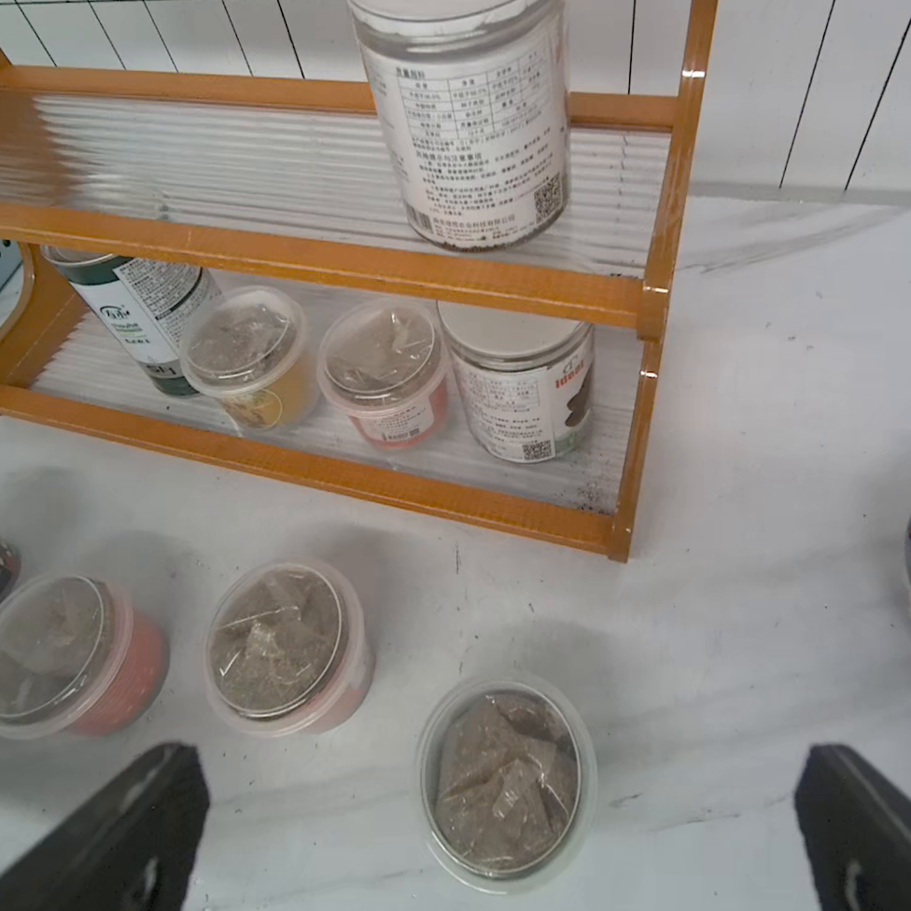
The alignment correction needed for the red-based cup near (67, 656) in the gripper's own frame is 0.219 m left and 0.151 m down.
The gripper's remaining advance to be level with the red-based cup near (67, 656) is 0.168 m.
